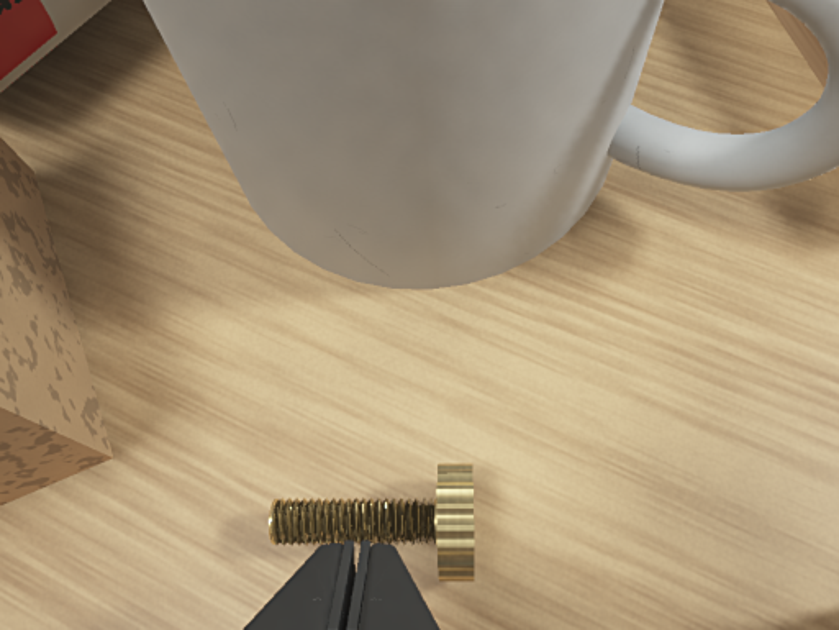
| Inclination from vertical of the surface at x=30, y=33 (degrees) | 17 degrees |
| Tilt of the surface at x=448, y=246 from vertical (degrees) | 0 degrees |
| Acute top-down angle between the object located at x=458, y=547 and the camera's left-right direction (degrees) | 0 degrees |
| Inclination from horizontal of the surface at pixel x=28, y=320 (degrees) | 90 degrees |
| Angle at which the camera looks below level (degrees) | 68 degrees |
